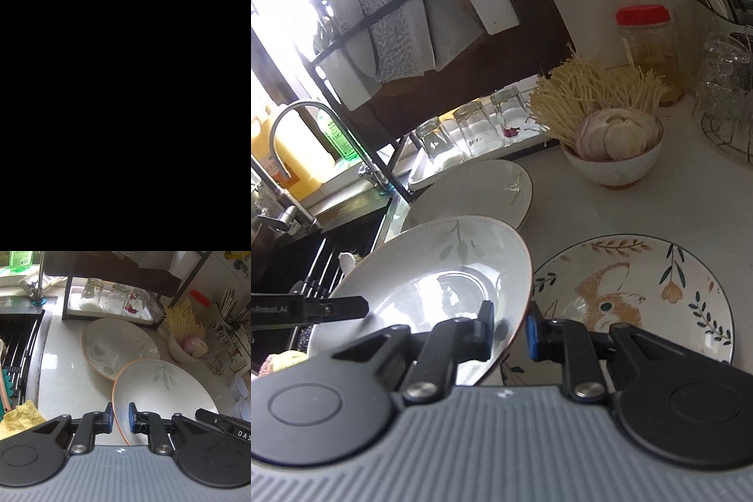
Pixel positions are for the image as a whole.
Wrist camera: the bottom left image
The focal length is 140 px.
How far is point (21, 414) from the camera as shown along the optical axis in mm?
191

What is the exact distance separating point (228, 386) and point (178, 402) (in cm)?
43.3

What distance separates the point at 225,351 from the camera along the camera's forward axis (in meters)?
0.425

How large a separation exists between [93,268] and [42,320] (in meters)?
0.187

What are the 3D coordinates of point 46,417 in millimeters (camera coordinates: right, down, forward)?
(-131, 70, 208)

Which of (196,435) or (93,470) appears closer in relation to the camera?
(93,470)

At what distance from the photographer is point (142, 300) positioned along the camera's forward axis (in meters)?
0.395

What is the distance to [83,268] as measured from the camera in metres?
0.278

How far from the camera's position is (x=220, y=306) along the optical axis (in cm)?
50.1

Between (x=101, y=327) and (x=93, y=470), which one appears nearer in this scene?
(x=93, y=470)

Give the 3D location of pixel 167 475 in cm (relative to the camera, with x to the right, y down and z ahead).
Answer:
(1.6, 3.8, 4.4)

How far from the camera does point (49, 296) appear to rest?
13.95 inches

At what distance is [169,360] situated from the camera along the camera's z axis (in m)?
0.406

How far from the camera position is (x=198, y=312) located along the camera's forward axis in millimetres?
487

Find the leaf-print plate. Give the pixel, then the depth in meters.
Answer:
[160, 386], 0.231 meters

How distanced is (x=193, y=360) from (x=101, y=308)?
0.989ft

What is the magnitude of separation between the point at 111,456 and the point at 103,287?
0.404 meters

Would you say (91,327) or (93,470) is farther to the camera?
(91,327)
